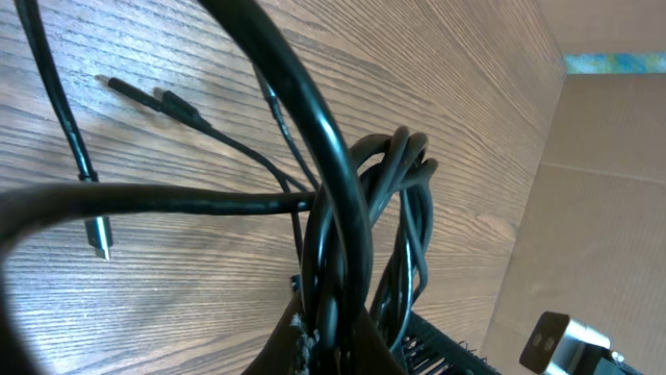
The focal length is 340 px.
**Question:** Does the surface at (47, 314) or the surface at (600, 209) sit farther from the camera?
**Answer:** the surface at (600, 209)

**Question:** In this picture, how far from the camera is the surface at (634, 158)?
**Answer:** 25.8 inches

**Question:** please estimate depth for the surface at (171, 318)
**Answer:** 10.2 inches

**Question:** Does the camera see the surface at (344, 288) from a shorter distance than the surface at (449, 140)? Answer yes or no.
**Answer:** yes

